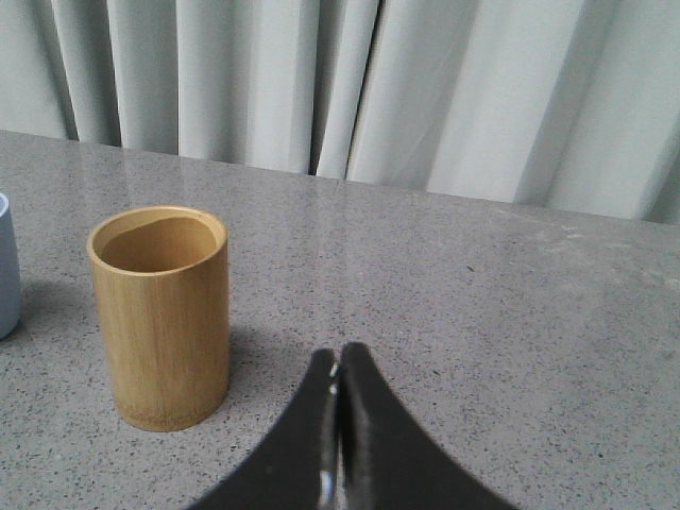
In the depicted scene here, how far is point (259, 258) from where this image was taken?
540 mm

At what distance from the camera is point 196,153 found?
2.448 feet

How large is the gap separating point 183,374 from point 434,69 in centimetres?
51.3

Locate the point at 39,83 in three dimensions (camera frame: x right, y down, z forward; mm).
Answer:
(-405, -217, 720)

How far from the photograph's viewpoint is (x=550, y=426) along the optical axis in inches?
15.24

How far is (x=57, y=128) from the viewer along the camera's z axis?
2.477 feet

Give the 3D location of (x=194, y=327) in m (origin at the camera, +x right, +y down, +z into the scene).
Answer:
(-0.084, 0.051, 0.313)

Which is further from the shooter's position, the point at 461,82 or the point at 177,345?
the point at 461,82

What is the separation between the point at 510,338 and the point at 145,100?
0.57 metres

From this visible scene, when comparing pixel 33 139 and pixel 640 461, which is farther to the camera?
pixel 33 139

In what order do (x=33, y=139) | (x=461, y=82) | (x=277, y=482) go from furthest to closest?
(x=33, y=139), (x=461, y=82), (x=277, y=482)

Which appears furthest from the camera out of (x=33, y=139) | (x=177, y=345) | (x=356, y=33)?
(x=33, y=139)

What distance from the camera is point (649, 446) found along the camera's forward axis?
38.0 cm

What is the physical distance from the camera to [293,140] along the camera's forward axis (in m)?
0.71

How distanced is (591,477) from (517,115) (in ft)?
1.49

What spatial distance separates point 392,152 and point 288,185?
5.89 inches

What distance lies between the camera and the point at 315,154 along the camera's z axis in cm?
74.2

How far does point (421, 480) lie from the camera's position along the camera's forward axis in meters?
0.07

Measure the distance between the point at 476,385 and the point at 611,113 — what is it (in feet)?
1.49

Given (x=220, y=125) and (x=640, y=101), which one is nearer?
(x=640, y=101)

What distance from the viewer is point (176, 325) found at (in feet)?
1.00

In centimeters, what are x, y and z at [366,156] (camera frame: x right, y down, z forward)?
(4.0, -11.8, 71.5)

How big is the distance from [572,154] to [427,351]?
0.43 meters
